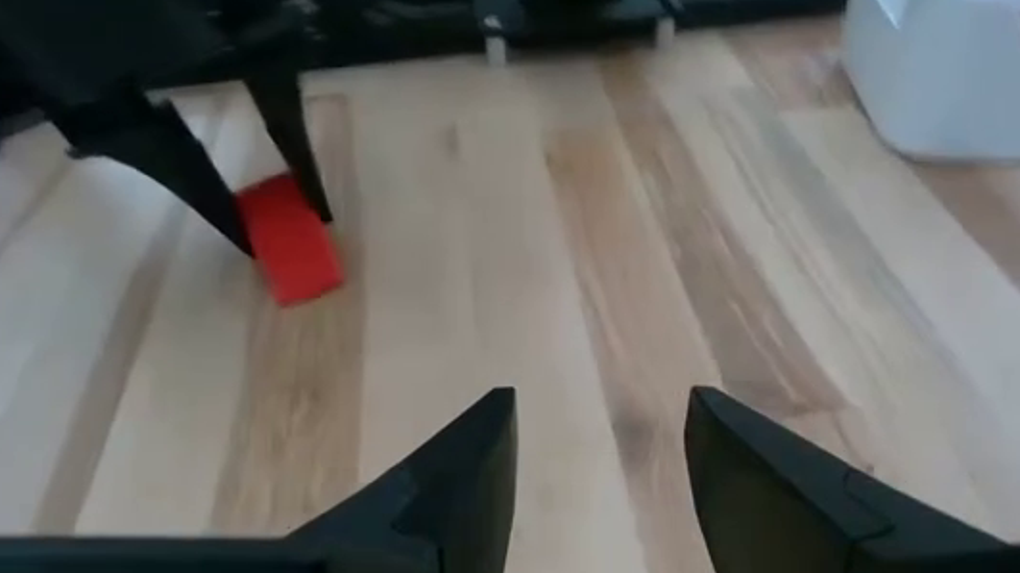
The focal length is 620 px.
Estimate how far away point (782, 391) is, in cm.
22.4
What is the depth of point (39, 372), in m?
0.25
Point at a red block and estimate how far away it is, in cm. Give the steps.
Pixel: (291, 239)
Edge pixels: (256, 255), (319, 223)
Apparent span = sqrt((319 - 256)^2 + (255 - 223)^2) = 71 px
Real span: about 3.0 cm
Distance from the camera = focal length * real span / apparent span = 620 * 3.0 / 71 = 26.2 cm
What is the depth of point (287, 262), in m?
0.27
